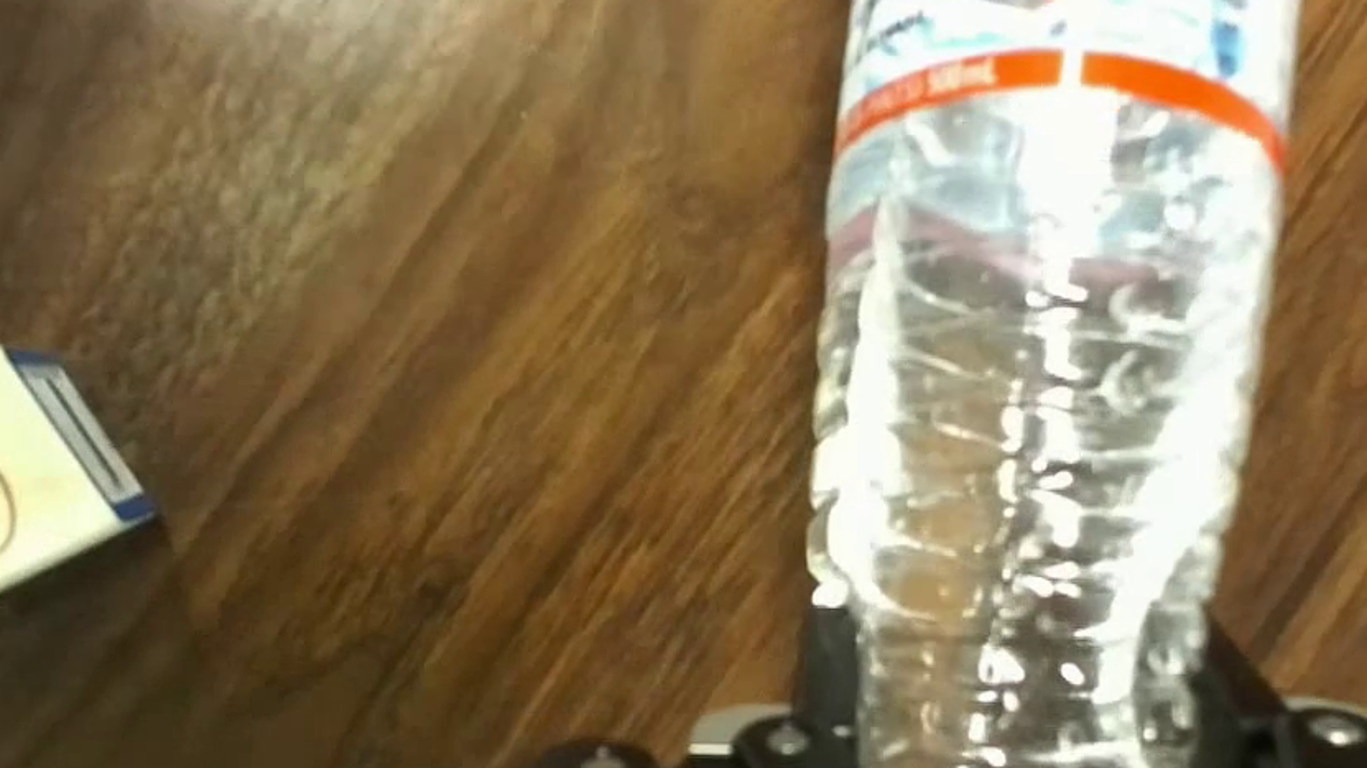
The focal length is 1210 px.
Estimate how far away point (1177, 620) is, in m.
0.155
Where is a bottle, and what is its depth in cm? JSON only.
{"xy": [1075, 50], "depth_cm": 14.9}
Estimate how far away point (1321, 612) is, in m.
0.274
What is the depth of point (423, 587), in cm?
21.5
